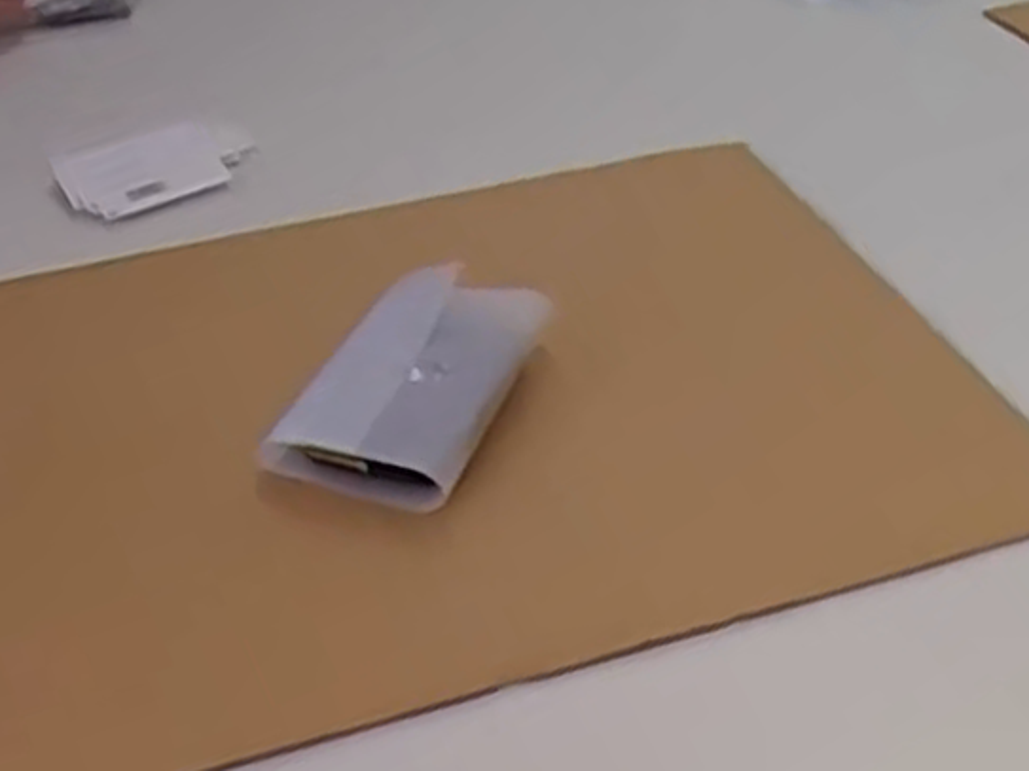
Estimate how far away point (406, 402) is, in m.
0.641
